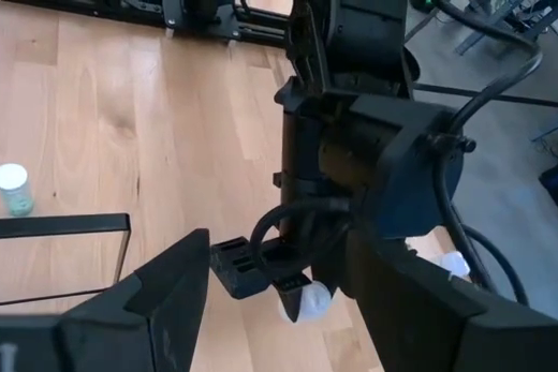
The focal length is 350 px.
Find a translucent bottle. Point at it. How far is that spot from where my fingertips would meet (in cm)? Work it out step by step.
Where the fingertips would meet: pixel (274, 251), depth: about 10.9 cm
Translucent bottle: pixel (9, 177), depth: about 30.2 cm
Ahead = object depth - fingertip depth = 30.2 - 10.9 = 19.3 cm
Right of the fingertips: about -21.3 cm
Down from the fingertips: about -3.1 cm
Distance = sqrt(ahead^2 + right^2 + down^2) = sqrt(19.3^2 + (-21.3)^2 + (-3.1)^2) = 28.9 cm
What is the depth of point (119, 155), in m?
0.42
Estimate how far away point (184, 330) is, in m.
0.09
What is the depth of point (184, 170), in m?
0.44
